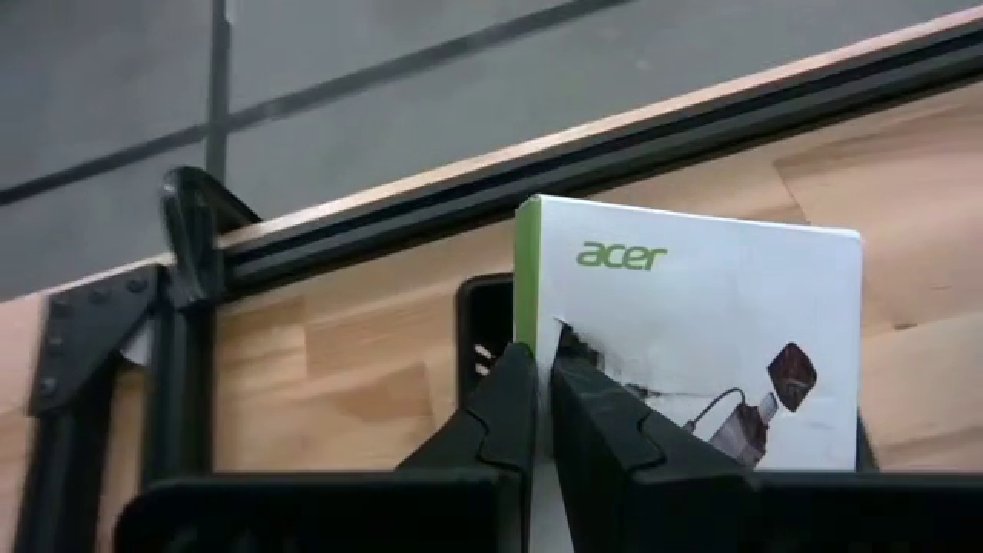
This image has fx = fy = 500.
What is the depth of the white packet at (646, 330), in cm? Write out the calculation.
Physical size ≈ 8.3 cm
Endpoints: (515, 316), (859, 355)
Size in pixels = sqrt((859 - 515)^2 + (355 - 316)^2) = 346 px
Depth = focal length * physical size / size in pixels = 500 * 8.3 / 346 = 12.0 cm
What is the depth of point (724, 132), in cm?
28.4
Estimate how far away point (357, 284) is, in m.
0.299
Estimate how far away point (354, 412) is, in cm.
25.6
